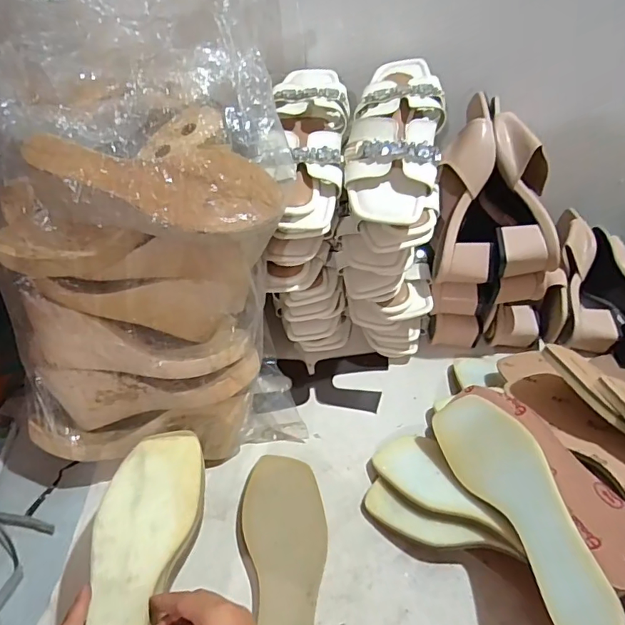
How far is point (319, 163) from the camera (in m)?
0.519
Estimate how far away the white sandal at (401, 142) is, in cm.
53.3
